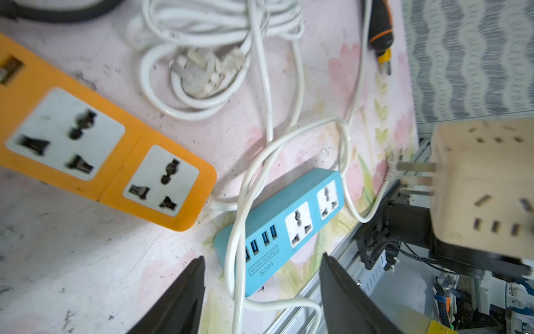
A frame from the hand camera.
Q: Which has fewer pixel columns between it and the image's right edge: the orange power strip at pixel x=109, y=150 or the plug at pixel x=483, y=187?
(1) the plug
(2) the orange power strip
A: 1
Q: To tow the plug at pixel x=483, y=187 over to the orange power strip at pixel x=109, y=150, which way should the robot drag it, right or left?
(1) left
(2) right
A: 1
